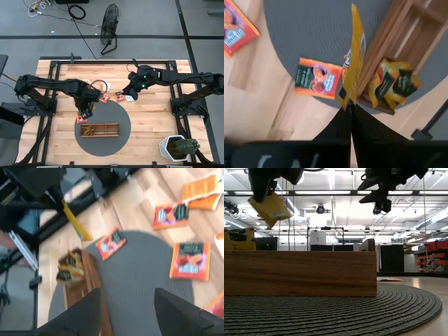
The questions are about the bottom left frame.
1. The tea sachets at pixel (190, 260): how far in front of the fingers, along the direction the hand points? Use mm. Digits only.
208
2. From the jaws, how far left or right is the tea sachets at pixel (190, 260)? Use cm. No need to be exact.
13 right
